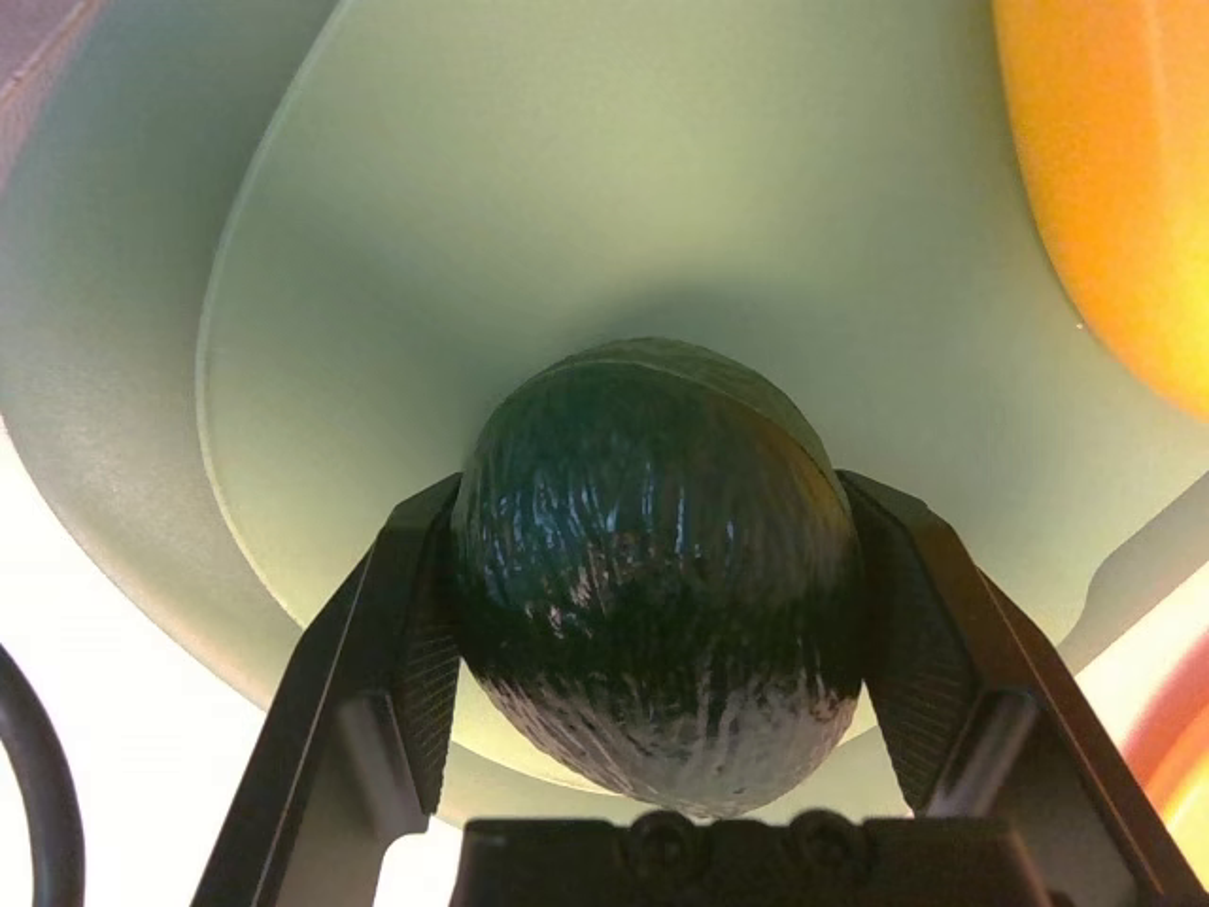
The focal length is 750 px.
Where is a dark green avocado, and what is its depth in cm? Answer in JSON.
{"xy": [662, 609], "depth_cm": 8.9}
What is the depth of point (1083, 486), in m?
0.152
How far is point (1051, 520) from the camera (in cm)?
15.3
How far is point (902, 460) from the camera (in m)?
0.146
